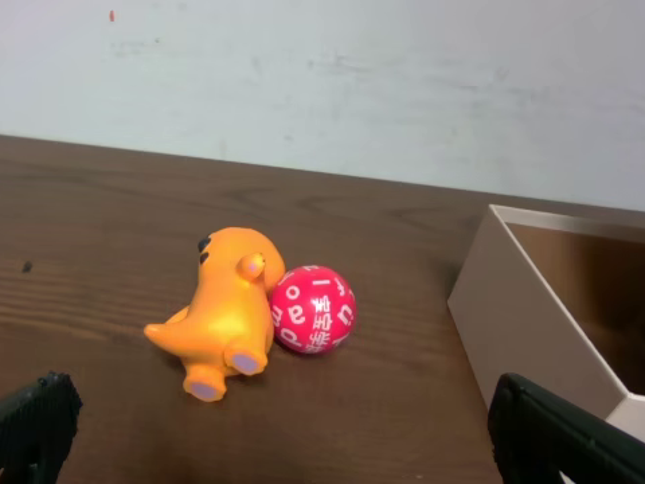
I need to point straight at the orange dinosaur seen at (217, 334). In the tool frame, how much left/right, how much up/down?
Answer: 3.4 cm left, 8.6 cm down
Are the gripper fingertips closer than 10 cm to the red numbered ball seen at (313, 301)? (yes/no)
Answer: No
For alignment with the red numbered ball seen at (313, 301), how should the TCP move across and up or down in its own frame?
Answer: 2.5 cm right, 9.1 cm down
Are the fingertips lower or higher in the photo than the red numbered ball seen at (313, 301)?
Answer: Lower
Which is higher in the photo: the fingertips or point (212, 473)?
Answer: The fingertips
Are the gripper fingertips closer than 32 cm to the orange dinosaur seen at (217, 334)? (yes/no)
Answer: Yes
